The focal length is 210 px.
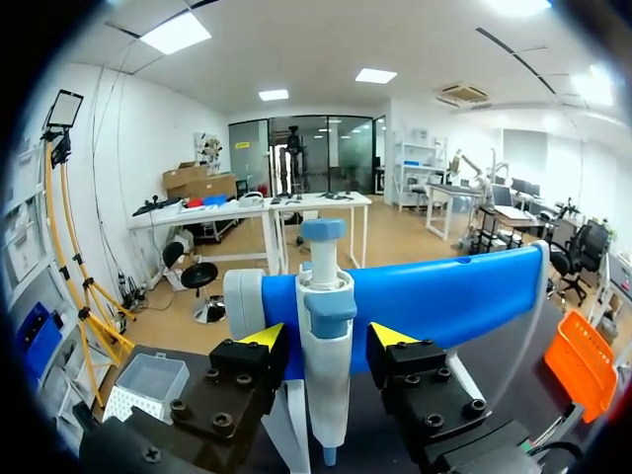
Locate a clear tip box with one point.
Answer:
(149, 383)

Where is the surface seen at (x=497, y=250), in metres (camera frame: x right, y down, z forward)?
(1.965, 0.033, 1.832)

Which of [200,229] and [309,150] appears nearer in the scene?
[200,229]

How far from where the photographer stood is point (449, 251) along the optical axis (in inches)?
95.47

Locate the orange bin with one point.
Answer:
(583,360)

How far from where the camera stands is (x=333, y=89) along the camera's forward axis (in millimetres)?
3457

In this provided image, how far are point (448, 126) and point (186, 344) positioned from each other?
589.6 cm

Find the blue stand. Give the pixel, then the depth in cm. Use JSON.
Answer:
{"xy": [444, 297], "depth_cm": 11.8}

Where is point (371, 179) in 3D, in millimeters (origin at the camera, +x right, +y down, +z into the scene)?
(1273, -1927, 5620)

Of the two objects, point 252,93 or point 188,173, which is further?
point 252,93

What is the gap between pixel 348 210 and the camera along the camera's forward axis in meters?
4.22

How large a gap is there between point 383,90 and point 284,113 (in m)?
2.67

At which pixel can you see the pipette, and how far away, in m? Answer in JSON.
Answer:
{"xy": [326, 297], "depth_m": 0.077}

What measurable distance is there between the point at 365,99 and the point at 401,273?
5325 mm

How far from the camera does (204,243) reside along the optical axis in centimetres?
283.4

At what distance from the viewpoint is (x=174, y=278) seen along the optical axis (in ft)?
5.42

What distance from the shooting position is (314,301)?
0.08 metres

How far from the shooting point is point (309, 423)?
0.740 feet

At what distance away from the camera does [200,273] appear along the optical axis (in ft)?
4.51

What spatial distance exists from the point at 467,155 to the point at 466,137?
10.016 ft

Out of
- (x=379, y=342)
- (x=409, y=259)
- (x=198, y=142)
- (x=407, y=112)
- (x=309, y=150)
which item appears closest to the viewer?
(x=379, y=342)
